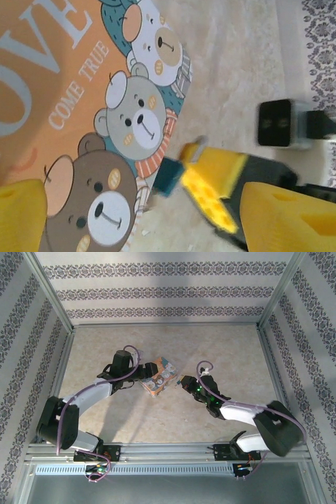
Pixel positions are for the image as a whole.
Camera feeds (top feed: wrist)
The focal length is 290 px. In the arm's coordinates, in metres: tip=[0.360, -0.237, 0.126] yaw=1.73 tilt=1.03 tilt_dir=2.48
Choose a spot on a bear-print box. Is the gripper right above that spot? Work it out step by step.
Bear-print box: pixel (0, 74)
Where the gripper would land: (74, 183)
Gap right in the picture ≈ -0.033 m
Gap up in the picture ≈ 0.040 m
Picture right, in the arm's axes = (cos(yaw), sin(yaw)) = (cos(1.73), sin(1.73)) = (-0.159, 0.987)
Picture up, in the arm's axes = (-sin(yaw), cos(yaw)) = (-0.987, -0.159)
Move = gap right × picture right + gap up × picture up = -0.033 × (-0.159, 0.987) + 0.040 × (-0.987, -0.159) = (-0.034, -0.039) m
Goal = tip + move = (0.360, -0.237) + (-0.034, -0.039) = (0.326, -0.276) m
Distance to move = √((-0.034)² + (-0.039)²) = 0.052 m
Lined up (within 0.02 m)? 0.052 ≥ 0.02, so no
